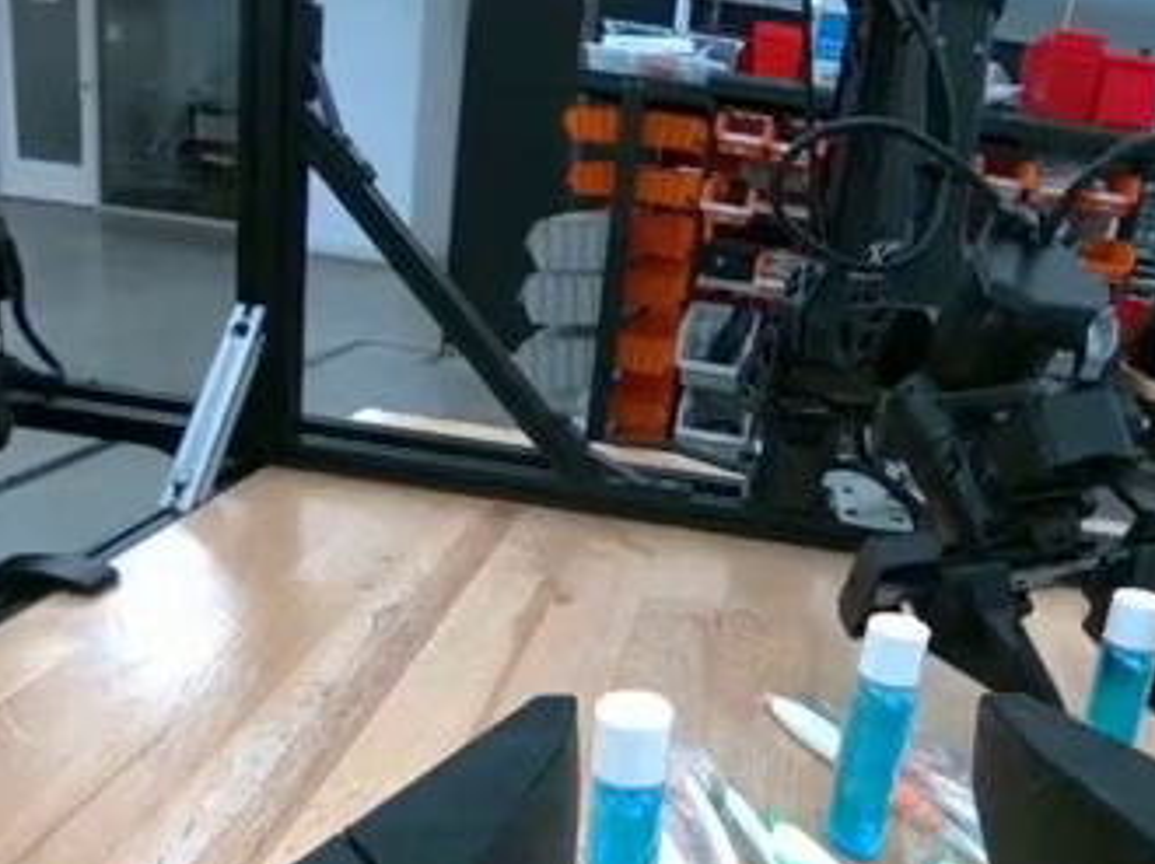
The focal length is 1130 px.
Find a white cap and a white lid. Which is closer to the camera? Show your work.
White cap: pixel (635, 711), depth ~ 32.1 cm
White lid: pixel (1139, 641), depth ~ 44.7 cm
Comparison: 32.1 < 44.7
Closer: white cap
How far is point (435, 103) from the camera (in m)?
5.188
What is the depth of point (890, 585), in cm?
49.7
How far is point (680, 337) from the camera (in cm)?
277.4
